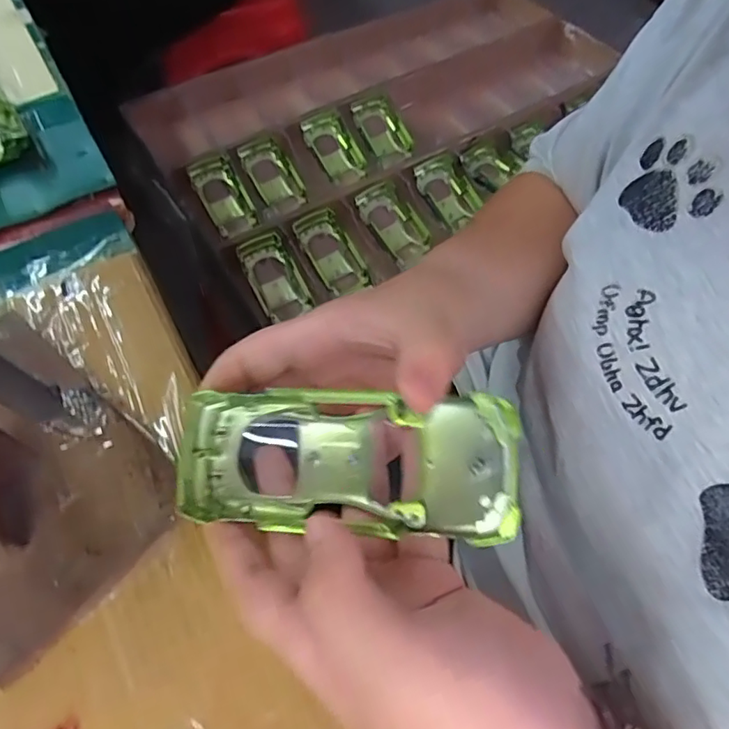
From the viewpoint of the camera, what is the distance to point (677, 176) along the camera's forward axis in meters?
0.250

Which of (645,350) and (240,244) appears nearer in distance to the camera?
(645,350)

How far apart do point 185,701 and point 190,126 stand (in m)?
0.783

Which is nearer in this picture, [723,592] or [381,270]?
[723,592]

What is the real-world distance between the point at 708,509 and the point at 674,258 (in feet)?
0.362

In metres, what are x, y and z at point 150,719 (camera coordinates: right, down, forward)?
(-0.081, 0.134, 0.208)

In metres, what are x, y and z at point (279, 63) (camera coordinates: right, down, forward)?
(-0.125, -0.440, 0.801)

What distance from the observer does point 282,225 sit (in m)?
0.616

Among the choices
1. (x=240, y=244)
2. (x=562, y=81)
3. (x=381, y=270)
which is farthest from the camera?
(x=562, y=81)

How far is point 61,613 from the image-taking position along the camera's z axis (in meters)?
0.219

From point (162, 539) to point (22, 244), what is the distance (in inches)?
8.13

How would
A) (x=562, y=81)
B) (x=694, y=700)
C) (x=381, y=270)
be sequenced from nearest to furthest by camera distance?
(x=694, y=700) < (x=381, y=270) < (x=562, y=81)

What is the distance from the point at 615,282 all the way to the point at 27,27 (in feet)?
1.621

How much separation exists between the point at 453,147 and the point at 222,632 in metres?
0.634

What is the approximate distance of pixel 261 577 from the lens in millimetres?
201

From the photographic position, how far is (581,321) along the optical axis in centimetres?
28.5

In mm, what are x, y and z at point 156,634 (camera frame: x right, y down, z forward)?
(-84, 108, 221)

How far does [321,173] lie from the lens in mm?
710

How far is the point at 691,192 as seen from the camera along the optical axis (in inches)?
9.64

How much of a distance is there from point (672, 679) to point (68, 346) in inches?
12.51

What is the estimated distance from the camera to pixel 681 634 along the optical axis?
0.218 m

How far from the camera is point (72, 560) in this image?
0.742ft

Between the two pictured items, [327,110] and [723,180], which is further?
[327,110]
